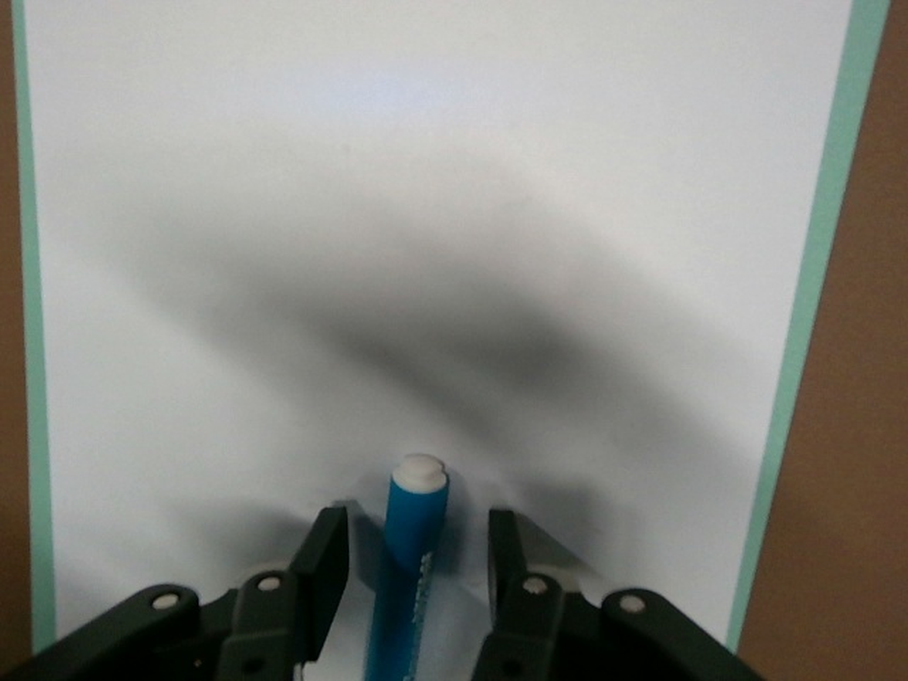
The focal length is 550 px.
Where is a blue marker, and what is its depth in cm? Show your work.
Pixel: (417, 497)
Endpoints: (380, 565), (430, 572)
Apparent size = √((430 - 380)² + (572 - 565)²) = 50 px
Actual size ≈ 1.4 cm
Distance = focal length · actual size / apparent size = 550 · 1.4 / 50 = 15.4 cm
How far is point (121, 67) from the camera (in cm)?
14.4
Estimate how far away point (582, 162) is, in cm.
14.3
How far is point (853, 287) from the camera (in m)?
0.147
